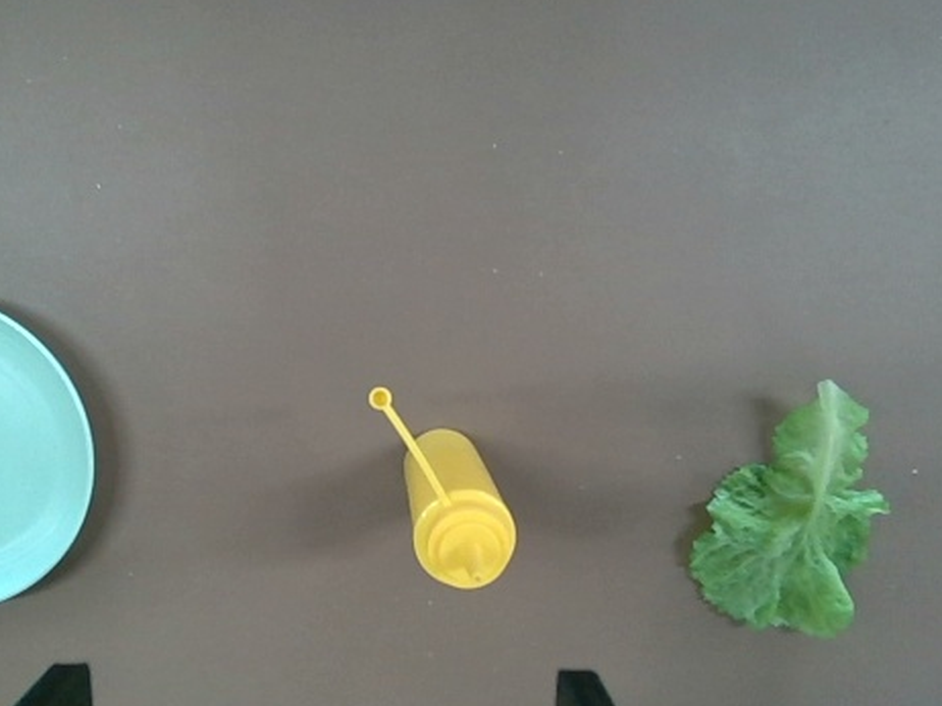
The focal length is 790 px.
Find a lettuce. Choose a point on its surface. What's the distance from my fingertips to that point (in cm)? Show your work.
Where the fingertips would meet: at (332, 686), depth: about 16.4 cm
Lettuce: at (790, 517), depth: about 49.1 cm
Ahead = object depth - fingertip depth = 49.1 - 16.4 = 32.7 cm
Right of the fingertips: about 26.5 cm
Down from the fingertips: about 1.4 cm
Distance = sqrt(ahead^2 + right^2 + down^2) = sqrt(32.7^2 + 26.5^2 + 1.4^2) = 42.1 cm
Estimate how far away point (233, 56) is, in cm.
46.0
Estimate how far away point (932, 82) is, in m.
0.467
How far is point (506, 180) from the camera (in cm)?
47.4
